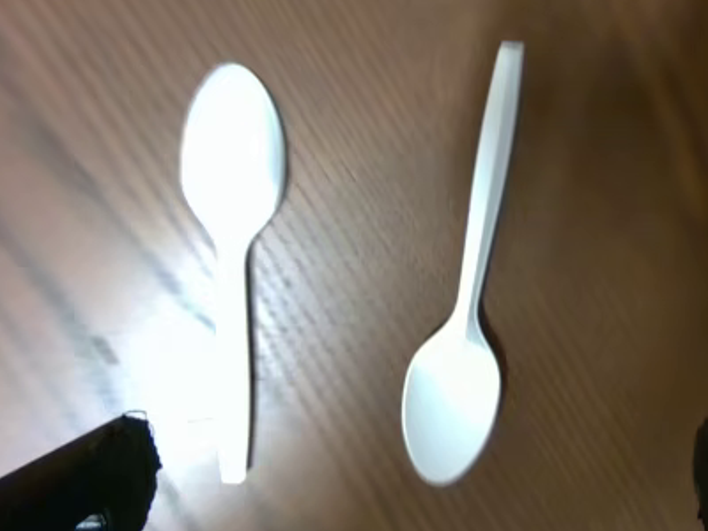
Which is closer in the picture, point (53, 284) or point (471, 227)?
point (471, 227)

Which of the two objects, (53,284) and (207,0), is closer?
(207,0)

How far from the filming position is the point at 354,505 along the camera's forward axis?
0.831ft

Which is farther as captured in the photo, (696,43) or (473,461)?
(473,461)

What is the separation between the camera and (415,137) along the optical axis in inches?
8.23

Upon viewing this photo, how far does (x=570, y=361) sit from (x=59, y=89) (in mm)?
221

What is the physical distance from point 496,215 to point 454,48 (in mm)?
62

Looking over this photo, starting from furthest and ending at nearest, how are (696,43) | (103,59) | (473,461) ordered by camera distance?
(473,461) > (103,59) > (696,43)

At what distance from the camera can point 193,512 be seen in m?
0.264

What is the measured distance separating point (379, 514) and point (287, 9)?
0.680 ft

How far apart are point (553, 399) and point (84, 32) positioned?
0.226 m

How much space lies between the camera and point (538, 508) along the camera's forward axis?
24.3cm

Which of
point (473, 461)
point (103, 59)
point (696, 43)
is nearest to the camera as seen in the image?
point (696, 43)

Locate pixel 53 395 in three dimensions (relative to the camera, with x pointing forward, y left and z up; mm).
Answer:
(256, 124, -54)

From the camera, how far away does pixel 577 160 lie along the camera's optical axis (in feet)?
0.668

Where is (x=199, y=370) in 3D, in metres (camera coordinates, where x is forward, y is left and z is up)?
(0.245, 0.062, -0.043)

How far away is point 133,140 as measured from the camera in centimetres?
22.3

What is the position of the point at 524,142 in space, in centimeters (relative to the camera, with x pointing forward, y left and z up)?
(20.5, -6.3, 4.5)

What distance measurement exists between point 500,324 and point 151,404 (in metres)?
0.148

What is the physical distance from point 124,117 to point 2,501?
17.7 centimetres

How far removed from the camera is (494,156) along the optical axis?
20.7cm

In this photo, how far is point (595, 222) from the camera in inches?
8.21

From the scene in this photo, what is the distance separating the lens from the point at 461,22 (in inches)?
7.74
